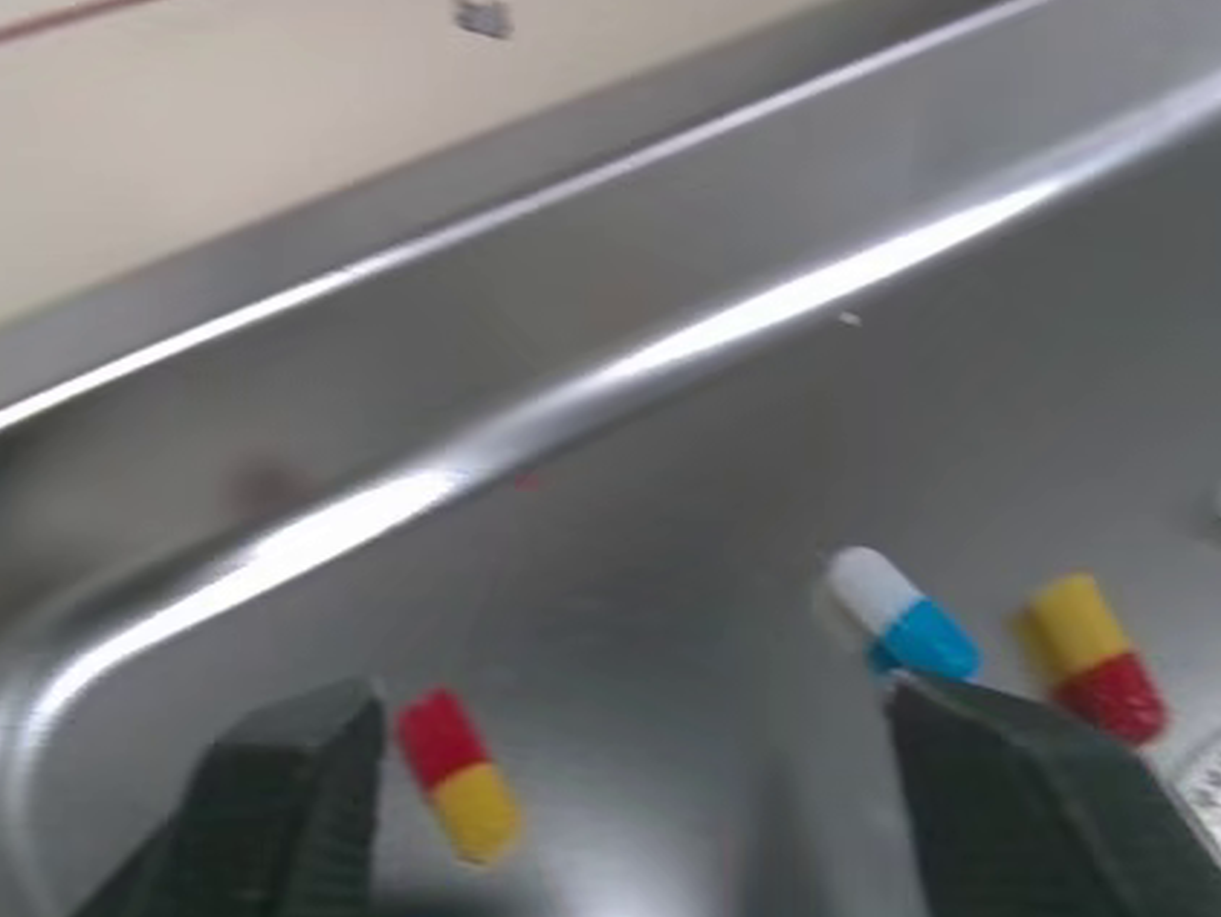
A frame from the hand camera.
- viewer distance to the red-yellow capsule located at (470, 796): 12.0 cm
- the red-yellow capsule located at (470, 796) end-to-end length: 1.9 cm
